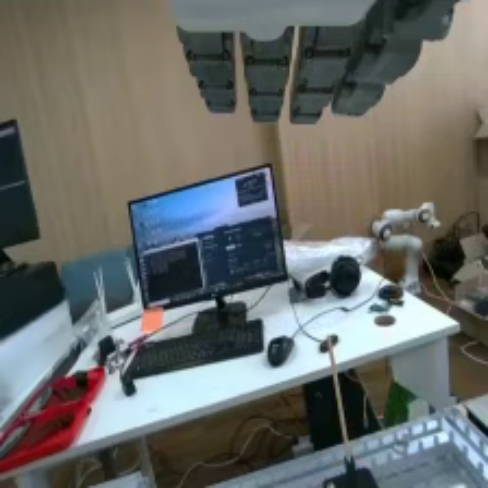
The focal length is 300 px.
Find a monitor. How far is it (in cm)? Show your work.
Pixel: (216, 238)
Edge pixels: (136, 252), (279, 224)
Size in pixels = sqrt((279 - 136)^2 + (252 - 224)^2) = 146 px
Physical size: about 53.3 cm
Depth = focal length * physical size / size in pixels = 300 * 53.3 / 146 = 109.5 cm
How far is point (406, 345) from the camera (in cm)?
77.1
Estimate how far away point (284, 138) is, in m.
2.537
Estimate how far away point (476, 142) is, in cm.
286.4
